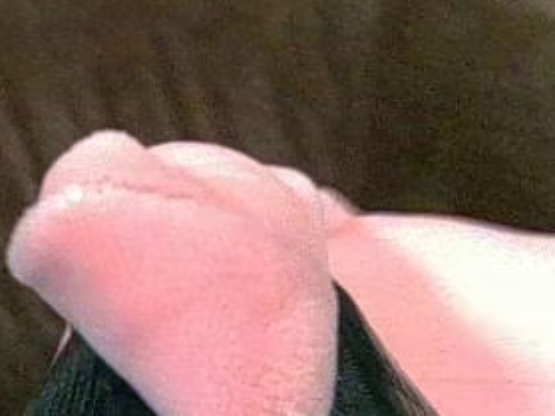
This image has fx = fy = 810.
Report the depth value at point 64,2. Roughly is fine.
Close to 0.54 m.
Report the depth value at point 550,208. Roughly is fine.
Close to 0.45 m.
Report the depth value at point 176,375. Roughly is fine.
Close to 0.06 m.
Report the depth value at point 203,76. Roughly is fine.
Close to 0.53 m.
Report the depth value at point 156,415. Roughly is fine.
Close to 0.06 m.
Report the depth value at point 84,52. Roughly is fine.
Close to 0.54 m.
